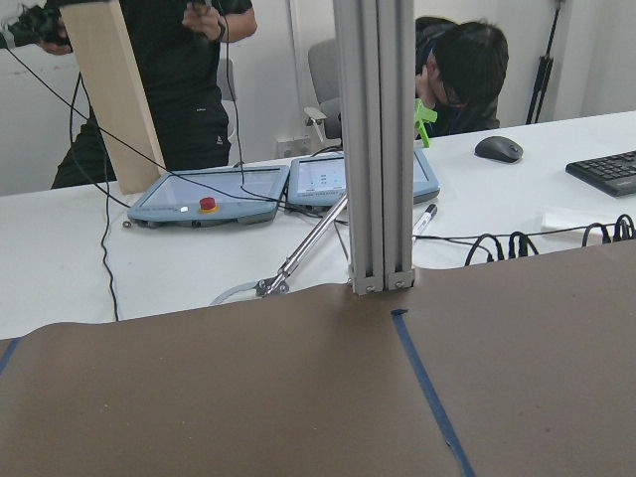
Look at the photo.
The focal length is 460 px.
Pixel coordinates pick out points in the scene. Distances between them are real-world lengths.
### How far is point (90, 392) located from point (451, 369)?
328 millimeters.

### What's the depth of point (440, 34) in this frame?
1319 millimeters.

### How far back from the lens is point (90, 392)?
423 millimeters.

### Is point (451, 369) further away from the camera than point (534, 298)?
No.

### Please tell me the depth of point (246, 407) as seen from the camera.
393 millimeters.

